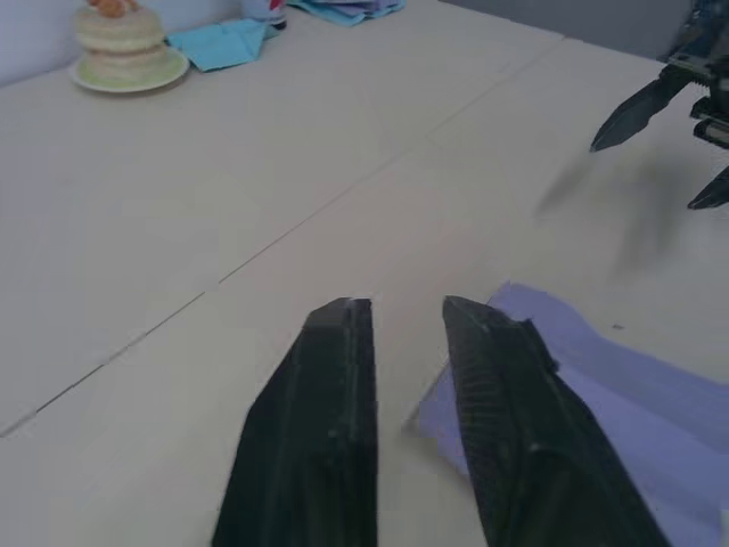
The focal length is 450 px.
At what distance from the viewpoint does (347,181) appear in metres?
0.372

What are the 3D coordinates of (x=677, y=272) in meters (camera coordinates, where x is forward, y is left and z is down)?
(0.314, -0.221, 0.000)

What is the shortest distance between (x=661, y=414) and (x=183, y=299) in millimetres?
278

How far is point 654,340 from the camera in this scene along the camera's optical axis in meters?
0.271

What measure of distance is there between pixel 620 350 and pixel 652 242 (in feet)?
0.390

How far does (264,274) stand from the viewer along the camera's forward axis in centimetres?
29.8

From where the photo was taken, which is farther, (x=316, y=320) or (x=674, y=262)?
(x=674, y=262)

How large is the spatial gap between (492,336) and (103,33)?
51.1 cm

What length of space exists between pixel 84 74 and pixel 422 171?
0.370 meters

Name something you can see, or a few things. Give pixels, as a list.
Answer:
- sheet [592, 377]

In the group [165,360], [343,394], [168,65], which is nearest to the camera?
[343,394]

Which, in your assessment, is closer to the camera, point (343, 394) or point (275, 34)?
point (343, 394)

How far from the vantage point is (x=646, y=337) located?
272 millimetres

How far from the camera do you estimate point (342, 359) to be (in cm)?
6.8

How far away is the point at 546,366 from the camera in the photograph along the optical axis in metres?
0.069

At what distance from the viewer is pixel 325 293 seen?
29.0 centimetres

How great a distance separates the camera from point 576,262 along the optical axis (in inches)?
12.48

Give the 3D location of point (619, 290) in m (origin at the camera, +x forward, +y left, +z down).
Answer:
(0.300, -0.171, 0.012)
